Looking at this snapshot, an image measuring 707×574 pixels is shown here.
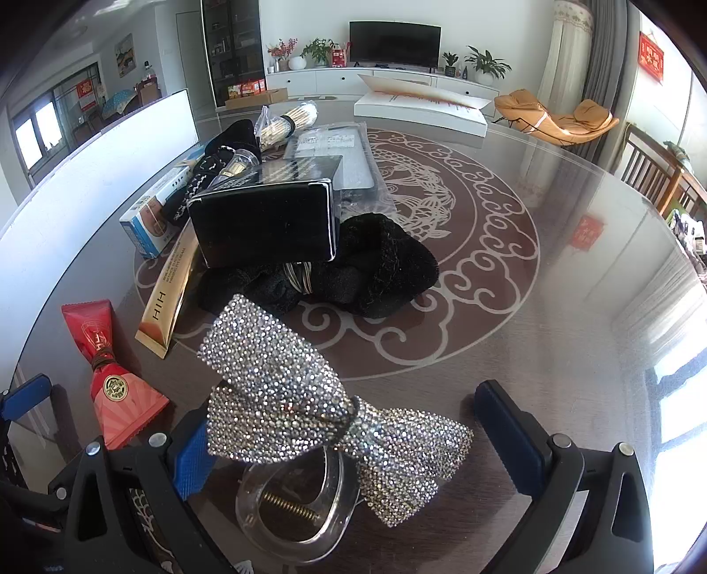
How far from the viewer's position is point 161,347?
0.402 feet

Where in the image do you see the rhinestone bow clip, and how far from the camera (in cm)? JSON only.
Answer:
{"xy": [318, 397], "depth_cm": 7.1}

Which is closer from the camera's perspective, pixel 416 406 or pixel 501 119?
pixel 416 406

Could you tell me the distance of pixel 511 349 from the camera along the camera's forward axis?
125 mm

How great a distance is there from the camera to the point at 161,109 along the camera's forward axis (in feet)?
0.76

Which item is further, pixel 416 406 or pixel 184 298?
pixel 184 298

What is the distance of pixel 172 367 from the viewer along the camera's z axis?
0.12 meters

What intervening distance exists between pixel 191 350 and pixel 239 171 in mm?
116

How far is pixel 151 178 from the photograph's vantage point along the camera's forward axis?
0.876ft

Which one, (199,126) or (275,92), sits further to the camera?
(275,92)

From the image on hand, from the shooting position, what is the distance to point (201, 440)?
0.07 meters

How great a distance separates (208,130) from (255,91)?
271.1 centimetres

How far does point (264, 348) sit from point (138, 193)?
1.138 feet

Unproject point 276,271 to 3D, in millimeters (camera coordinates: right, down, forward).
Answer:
(-36, -14, 118)

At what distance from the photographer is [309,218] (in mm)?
93

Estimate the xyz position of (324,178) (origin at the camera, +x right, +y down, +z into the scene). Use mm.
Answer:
(-12, -45, 90)

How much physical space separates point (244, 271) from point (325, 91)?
3.01 metres

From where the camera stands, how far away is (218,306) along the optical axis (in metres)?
0.11
